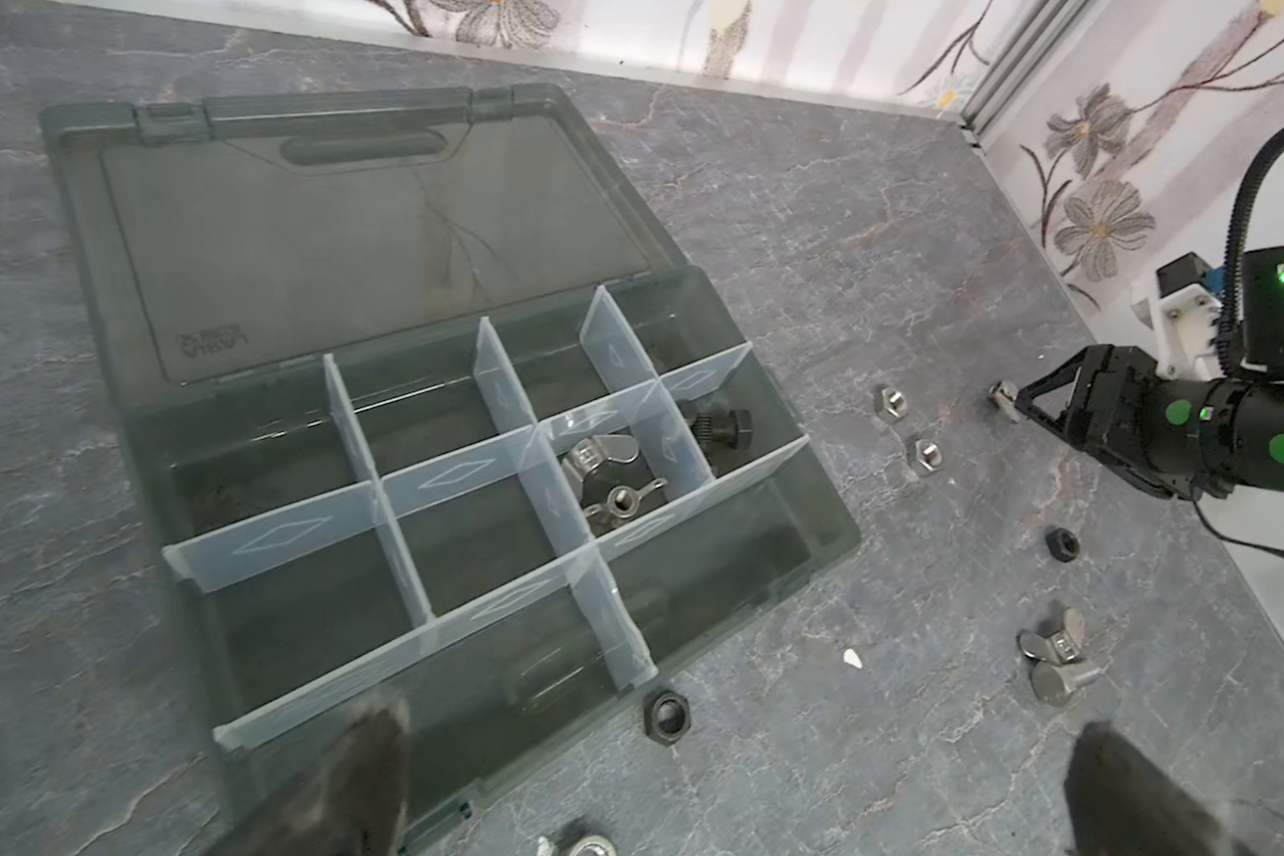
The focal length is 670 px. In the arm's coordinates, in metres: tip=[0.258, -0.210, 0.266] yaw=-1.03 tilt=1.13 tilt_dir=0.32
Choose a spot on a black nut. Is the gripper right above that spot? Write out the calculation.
Black nut: at (669, 714)
Going straight down, the gripper lands at: (477, 838)
Gap right in the image ≈ 0.083 m
Gap up in the image ≈ 0.049 m
Image right, in the arm's axes = (cos(yaw), sin(yaw)) = (cos(-1.03), sin(-1.03)) = (0.515, -0.857)
Image up, in the arm's axes = (-sin(yaw), cos(yaw)) = (0.857, 0.515)
Move = gap right × image right + gap up × image up = 0.083 × (0.515, -0.857) + 0.049 × (0.857, 0.515) = (0.085, -0.046) m
New position = tip + move = (0.258, -0.210) + (0.085, -0.046) = (0.343, -0.256) m
Distance to move = √(0.085² + (-0.046)²) = 0.097 m
Lined up (within 0.02 m)? 0.097 ≥ 0.02, so no
